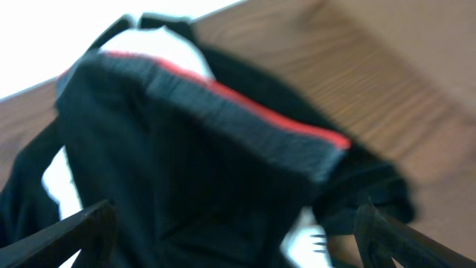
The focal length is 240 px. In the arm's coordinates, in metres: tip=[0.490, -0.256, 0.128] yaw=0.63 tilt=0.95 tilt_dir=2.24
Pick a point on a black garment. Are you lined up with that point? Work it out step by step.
Black garment: pixel (147, 155)
Going straight down, the gripper lands at: (242, 245)
Gap right in the image ≈ -0.084 m
Gap up in the image ≈ 0.073 m
Image right, in the arm's axes = (cos(yaw), sin(yaw)) = (cos(0.63), sin(0.63)) = (0.808, 0.589)
Image up, in the arm's axes = (-sin(yaw), cos(yaw)) = (-0.589, 0.808)
Move = gap right × image right + gap up × image up = -0.084 × (0.808, 0.589) + 0.073 × (-0.589, 0.808) = (-0.111, 0.010) m
New position = tip + move = (0.490, -0.256) + (-0.111, 0.010) = (0.379, -0.246) m
Length of the move = √((-0.111)² + 0.010²) = 0.111 m
Lined up (within 0.02 m)? 0.111 ≥ 0.02, so no
